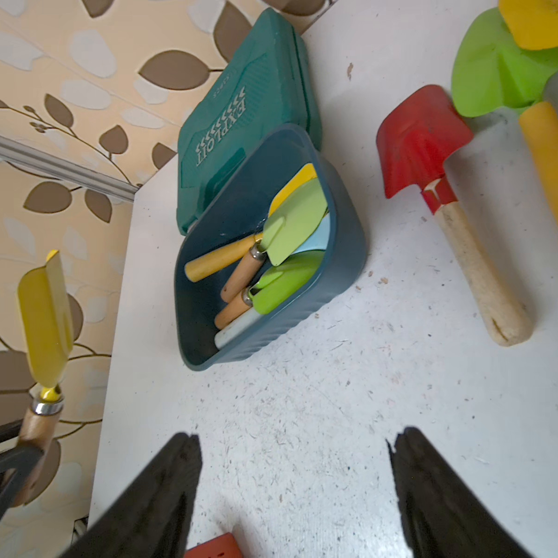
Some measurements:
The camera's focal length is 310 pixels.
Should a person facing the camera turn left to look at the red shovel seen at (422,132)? Yes.
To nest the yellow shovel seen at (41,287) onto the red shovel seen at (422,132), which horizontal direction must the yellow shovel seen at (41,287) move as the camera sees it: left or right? Right.
